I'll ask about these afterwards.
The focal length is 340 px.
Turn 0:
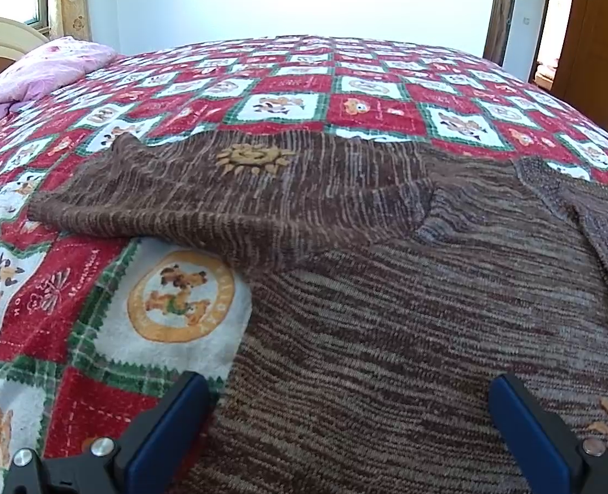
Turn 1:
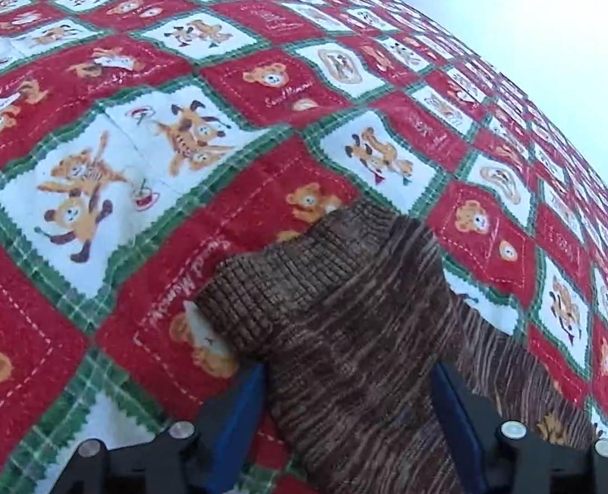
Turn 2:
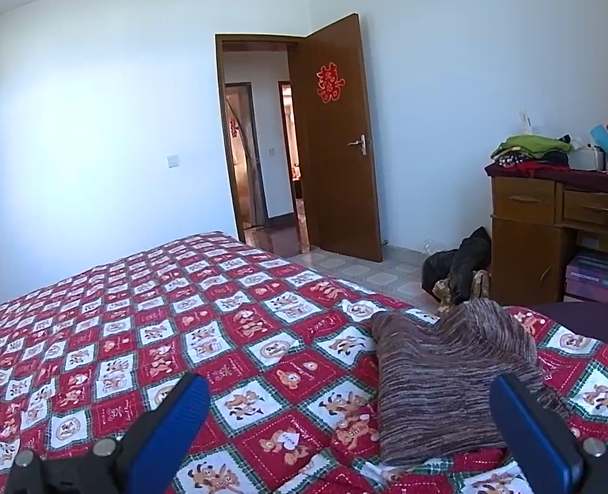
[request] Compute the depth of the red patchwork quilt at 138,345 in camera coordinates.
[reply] 616 mm
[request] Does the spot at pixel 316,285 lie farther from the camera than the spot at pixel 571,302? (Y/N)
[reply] Y
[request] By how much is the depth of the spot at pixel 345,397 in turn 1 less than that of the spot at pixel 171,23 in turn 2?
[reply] 2043 mm
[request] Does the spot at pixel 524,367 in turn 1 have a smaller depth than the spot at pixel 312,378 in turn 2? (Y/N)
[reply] Y
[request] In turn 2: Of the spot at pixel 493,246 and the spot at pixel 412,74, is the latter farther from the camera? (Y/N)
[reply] Y
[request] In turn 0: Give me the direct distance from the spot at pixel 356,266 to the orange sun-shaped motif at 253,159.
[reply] 119 mm
